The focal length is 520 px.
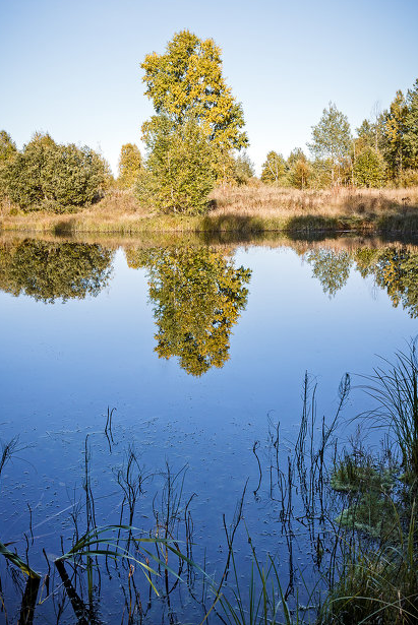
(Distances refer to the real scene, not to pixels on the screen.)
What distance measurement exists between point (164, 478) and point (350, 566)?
5.13 ft

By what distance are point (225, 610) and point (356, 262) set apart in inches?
508

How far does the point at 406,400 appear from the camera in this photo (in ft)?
11.8

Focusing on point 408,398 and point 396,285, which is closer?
point 408,398

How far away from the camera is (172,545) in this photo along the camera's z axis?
282cm

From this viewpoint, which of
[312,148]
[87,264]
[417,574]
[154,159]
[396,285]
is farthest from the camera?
[312,148]

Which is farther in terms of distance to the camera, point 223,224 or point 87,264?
point 223,224

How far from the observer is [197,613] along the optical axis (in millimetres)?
2382

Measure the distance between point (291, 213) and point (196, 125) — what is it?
31.6 feet

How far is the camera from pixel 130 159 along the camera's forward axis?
64.6 metres

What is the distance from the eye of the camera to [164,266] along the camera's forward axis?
1426 cm

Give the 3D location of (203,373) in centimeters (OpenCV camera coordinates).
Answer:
(-6, 68, 588)

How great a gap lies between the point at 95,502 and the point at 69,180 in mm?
34175

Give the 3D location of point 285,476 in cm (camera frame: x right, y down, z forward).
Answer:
(52, 111, 360)

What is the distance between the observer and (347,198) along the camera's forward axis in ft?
89.4

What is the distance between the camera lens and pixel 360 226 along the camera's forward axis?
25.3 metres

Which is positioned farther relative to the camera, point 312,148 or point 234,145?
point 312,148

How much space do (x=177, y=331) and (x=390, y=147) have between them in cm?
4759

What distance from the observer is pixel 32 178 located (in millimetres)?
36832

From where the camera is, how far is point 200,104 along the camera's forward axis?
37.2 metres

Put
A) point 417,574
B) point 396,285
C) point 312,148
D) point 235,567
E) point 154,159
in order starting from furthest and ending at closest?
point 312,148 → point 154,159 → point 396,285 → point 235,567 → point 417,574

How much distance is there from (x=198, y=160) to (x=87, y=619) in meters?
26.7

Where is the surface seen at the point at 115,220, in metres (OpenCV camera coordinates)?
(-5.64, -5.59, 30.84)
